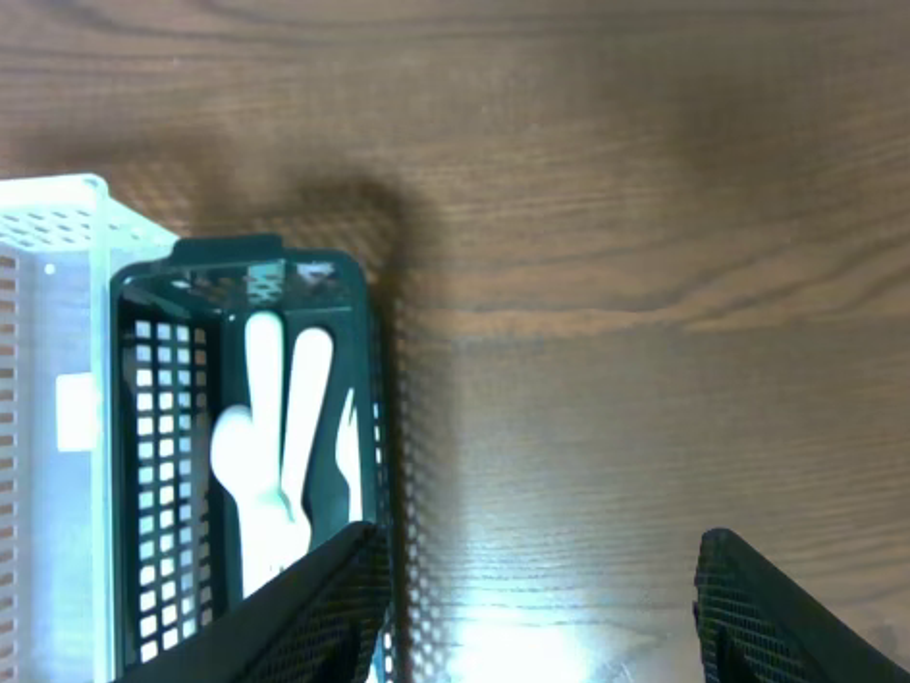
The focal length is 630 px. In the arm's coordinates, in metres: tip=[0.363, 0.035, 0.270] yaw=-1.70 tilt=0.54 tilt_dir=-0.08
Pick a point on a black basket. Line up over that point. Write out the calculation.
Black basket: pixel (186, 298)
Spot straight below the gripper: (555, 454)
Error right in the picture ≈ -0.198 m
Error up in the picture ≈ 0.085 m
Picture right, in the arm's axes = (cos(yaw), sin(yaw)) = (cos(-1.70), sin(-1.70)) = (-0.129, -0.992)
Picture up, in the arm's axes = (-sin(yaw), cos(yaw)) = (0.992, -0.129)
Move = error right * picture right + error up * picture up = -0.198 * (-0.129, -0.992) + 0.085 * (0.992, -0.129) = (0.110, 0.185) m
Target = tip + move = (0.363, 0.035) + (0.110, 0.185) = (0.473, 0.220) m
Length of the move = sqrt(0.110^2 + 0.185^2) = 0.215 m
Lined up before the move (within 0.02 m)? 0.215 >= 0.02, so no
